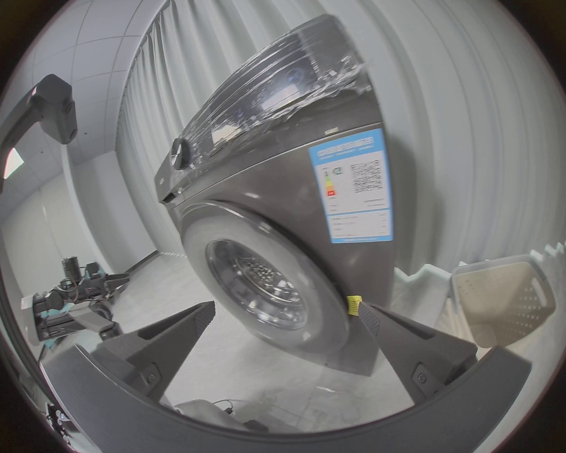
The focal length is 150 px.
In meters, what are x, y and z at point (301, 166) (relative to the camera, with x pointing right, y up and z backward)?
(0.019, 0.061, -0.150)

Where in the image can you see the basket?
(500, 300)

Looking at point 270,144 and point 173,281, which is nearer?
point 270,144

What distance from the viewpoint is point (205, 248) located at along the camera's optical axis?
1.225 feet

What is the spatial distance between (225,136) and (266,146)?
6.1cm

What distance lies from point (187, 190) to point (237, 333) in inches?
31.95

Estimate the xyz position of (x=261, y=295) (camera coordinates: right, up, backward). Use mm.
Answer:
(-73, -238, -498)

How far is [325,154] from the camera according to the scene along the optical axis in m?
0.13

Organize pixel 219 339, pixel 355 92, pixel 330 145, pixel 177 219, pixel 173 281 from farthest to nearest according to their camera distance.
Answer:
pixel 173 281, pixel 219 339, pixel 177 219, pixel 330 145, pixel 355 92

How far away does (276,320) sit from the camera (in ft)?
1.36

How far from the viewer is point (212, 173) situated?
0.22 metres

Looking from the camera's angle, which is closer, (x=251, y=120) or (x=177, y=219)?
(x=251, y=120)

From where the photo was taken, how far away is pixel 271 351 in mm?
585

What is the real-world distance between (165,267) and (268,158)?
9.252 ft

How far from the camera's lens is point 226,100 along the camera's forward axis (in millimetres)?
149

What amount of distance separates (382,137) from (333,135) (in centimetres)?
4.2

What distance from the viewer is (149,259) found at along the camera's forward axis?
9.082ft

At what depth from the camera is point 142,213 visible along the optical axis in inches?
97.30
